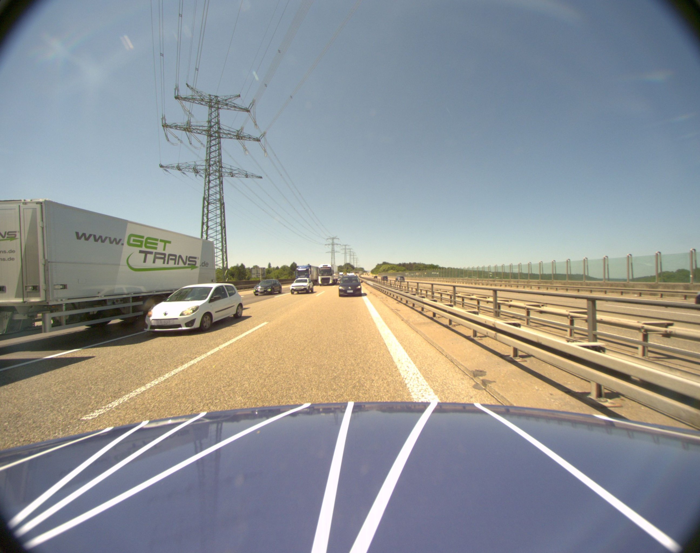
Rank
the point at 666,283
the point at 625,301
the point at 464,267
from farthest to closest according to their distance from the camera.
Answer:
the point at 464,267 → the point at 666,283 → the point at 625,301

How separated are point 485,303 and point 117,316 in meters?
13.4

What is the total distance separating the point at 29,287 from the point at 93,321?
3898mm

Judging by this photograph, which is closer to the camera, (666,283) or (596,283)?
(666,283)

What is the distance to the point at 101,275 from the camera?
709 centimetres

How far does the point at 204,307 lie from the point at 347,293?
11.3m

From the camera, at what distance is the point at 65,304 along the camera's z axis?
6198 millimetres

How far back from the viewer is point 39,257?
18.9ft

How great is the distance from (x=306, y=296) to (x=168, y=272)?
1292 cm

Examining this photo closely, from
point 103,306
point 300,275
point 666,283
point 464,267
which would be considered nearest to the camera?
point 103,306

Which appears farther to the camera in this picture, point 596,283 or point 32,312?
point 596,283

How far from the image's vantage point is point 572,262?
2743 cm

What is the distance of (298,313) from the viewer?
1161 cm

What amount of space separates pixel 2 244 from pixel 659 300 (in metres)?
32.7

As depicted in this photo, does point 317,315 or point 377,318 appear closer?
point 377,318

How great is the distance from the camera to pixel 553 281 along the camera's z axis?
29.5 metres

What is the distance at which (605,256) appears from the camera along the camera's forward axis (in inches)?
926

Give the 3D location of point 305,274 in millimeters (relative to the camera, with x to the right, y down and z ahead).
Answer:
(-8472, -927, 45088)

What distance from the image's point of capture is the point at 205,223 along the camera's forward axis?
70.7 metres

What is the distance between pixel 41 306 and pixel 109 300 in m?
1.52

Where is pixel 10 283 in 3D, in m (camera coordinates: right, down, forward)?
(-8.00, 0.11, 5.77)

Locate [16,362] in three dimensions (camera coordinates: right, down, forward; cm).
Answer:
(-763, 190, 559)

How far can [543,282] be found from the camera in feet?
102
